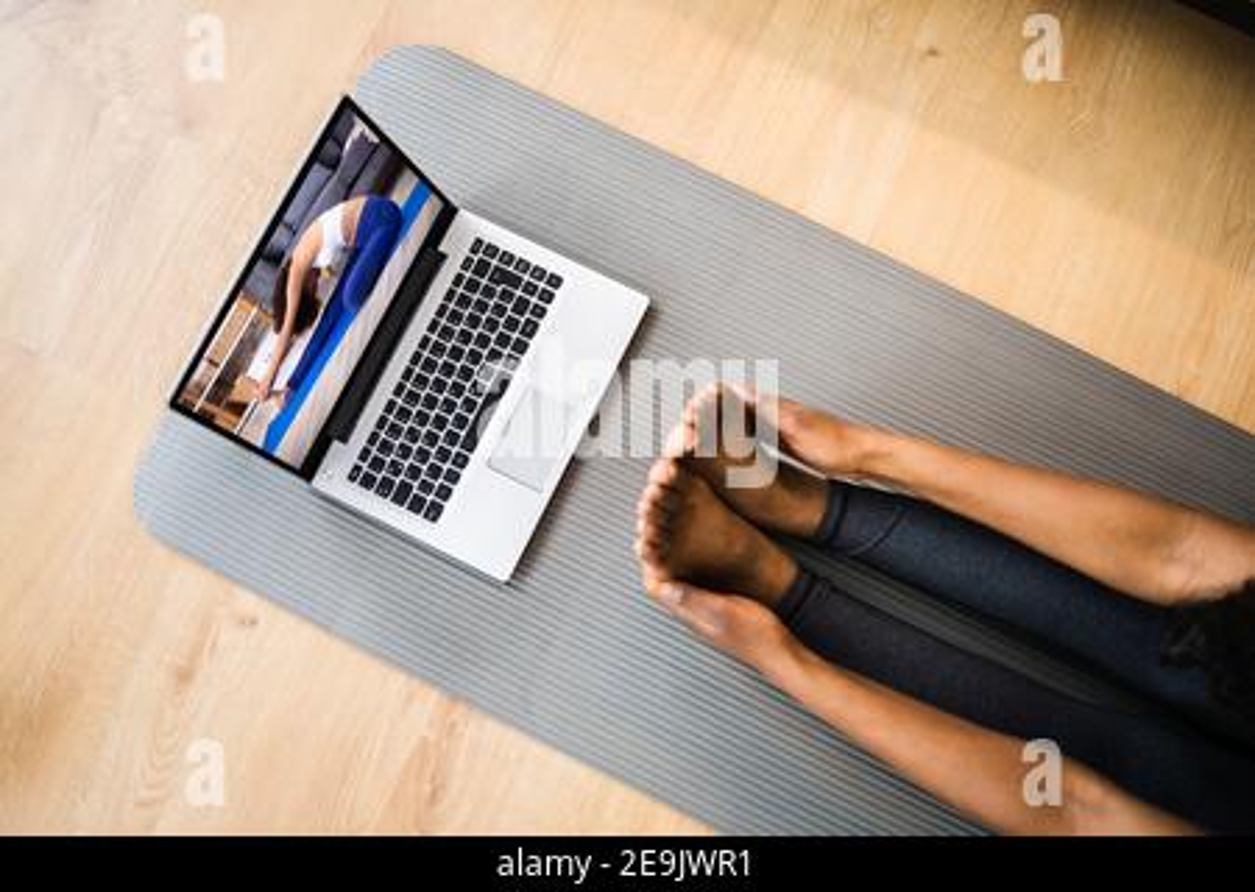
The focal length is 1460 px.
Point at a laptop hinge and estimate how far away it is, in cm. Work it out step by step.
Location: (375, 358)
Edge pixels: (308, 475), (436, 252)
Apparent size = sqrt((436 - 308)^2 + (475 - 252)^2) = 257 px
Real size: about 26.3 cm
Distance = focal length * real size / apparent size = 1460 * 26.3 / 257 = 149.4 cm
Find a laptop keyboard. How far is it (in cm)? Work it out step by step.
Location: (453, 380)
Edge pixels: (389, 500), (520, 257)
Apparent size = sqrt((520 - 389)^2 + (500 - 257)^2) = 276 px
Real size: about 28.7 cm
Distance = focal length * real size / apparent size = 1460 * 28.7 / 276 = 151.8 cm
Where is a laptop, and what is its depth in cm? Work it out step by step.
Location: (411, 349)
Edge pixels: (260, 238), (561, 466)
Apparent size = sqrt((561 - 260)^2 + (466 - 238)^2) = 378 px
Real size: about 39.0 cm
Distance = focal length * real size / apparent size = 1460 * 39.0 / 378 = 150.6 cm
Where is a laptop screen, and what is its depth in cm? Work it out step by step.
Location: (313, 294)
Edge pixels: (235, 439), (389, 140)
Apparent size = sqrt((389 - 235)^2 + (439 - 140)^2) = 336 px
Real size: about 32.1 cm
Distance = focal length * real size / apparent size = 1460 * 32.1 / 336 = 139.5 cm
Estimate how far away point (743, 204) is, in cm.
162.8
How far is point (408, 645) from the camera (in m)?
1.548
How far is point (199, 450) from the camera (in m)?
1.584
